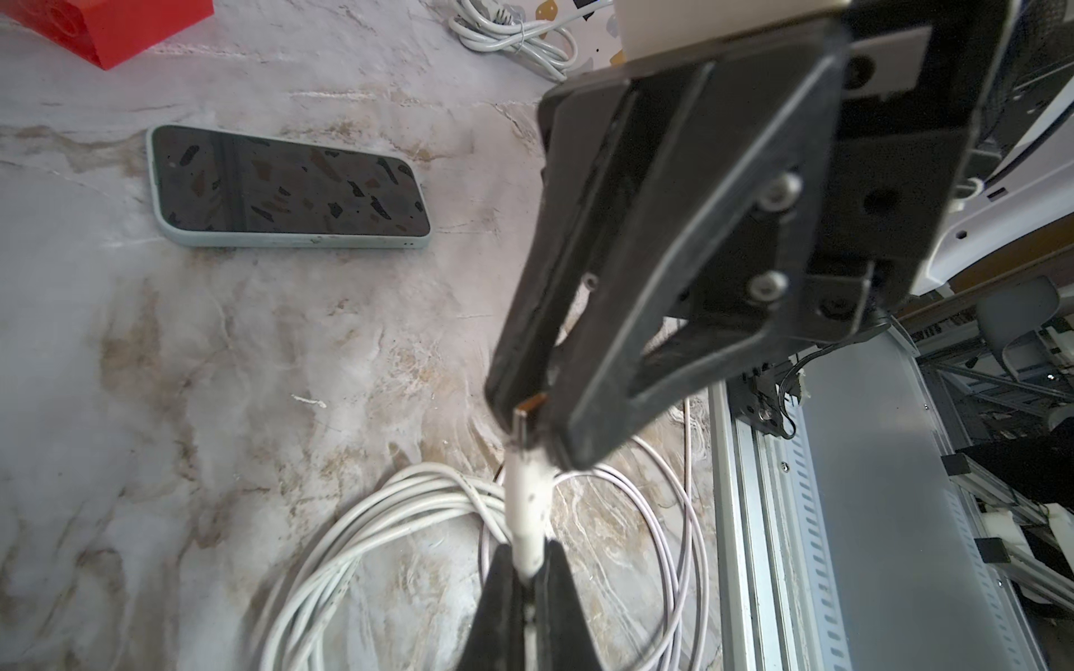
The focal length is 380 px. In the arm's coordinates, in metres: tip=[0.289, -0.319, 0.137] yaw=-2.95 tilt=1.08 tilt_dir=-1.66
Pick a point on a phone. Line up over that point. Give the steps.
Phone: at (240, 189)
Spot straight below the gripper: (416, 577)
Offset right in the image ≈ -0.133 m
Offset up in the image ≈ 0.182 m
Image right, in the arm's axes = (cos(yaw), sin(yaw)) = (cos(-2.95), sin(-2.95)) = (-0.982, -0.190)
Image up, in the arm's axes = (-sin(yaw), cos(yaw)) = (0.190, -0.982)
Move = offset right × image right + offset up × image up = -0.133 × (-0.982, -0.190) + 0.182 × (0.190, -0.982) = (0.165, -0.153) m
Goal = tip + move = (0.289, -0.319) + (0.165, -0.153) = (0.454, -0.472) m
Distance to move = √(0.165² + (-0.153)²) = 0.225 m
Lined up before moving (within 0.02 m)? 0.225 ≥ 0.02, so no
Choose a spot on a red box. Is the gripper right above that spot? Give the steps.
Red box: at (106, 29)
Spot straight below the gripper: (416, 577)
Offset right in the image ≈ -0.216 m
Offset up in the image ≈ 0.248 m
Image right, in the arm's axes = (cos(yaw), sin(yaw)) = (cos(-2.95), sin(-2.95)) = (-0.982, -0.190)
Image up, in the arm's axes = (-sin(yaw), cos(yaw)) = (0.190, -0.982)
Move = offset right × image right + offset up × image up = -0.216 × (-0.982, -0.190) + 0.248 × (0.190, -0.982) = (0.259, -0.202) m
Goal = tip + move = (0.289, -0.319) + (0.259, -0.202) = (0.548, -0.521) m
Distance to move = √(0.259² + (-0.202)²) = 0.328 m
Lined up (within 0.02 m)? 0.328 ≥ 0.02, so no
